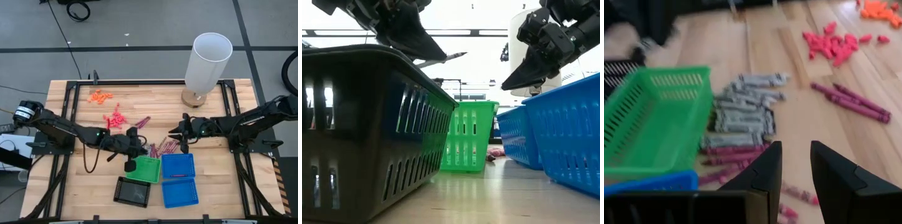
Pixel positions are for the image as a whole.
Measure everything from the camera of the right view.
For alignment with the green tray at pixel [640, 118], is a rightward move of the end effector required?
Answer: no
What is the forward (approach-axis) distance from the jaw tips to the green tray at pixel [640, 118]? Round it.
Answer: 0.16 m
